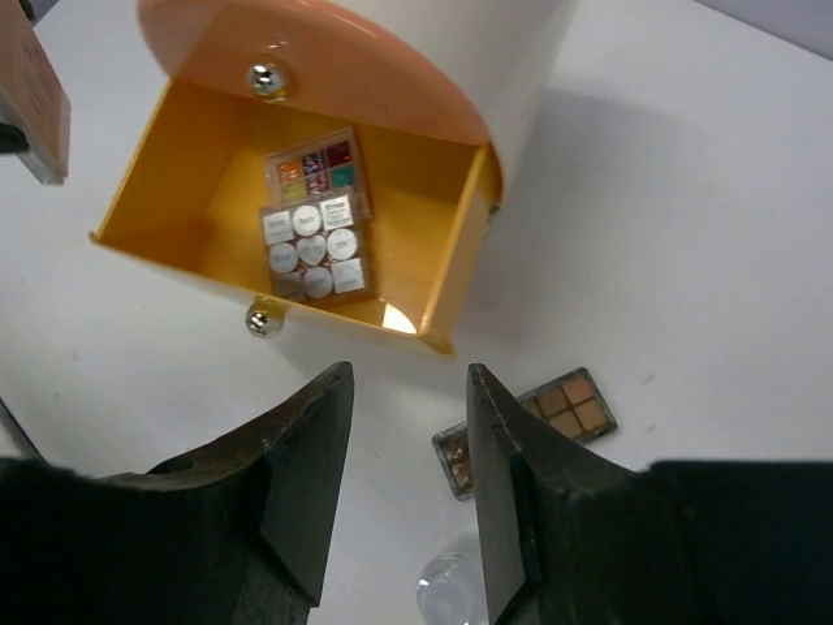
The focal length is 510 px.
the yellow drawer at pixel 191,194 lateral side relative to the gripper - left
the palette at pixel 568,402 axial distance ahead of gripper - 11.1 centimetres
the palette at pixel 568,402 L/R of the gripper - right
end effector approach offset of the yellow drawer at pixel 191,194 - 21.2 centimetres
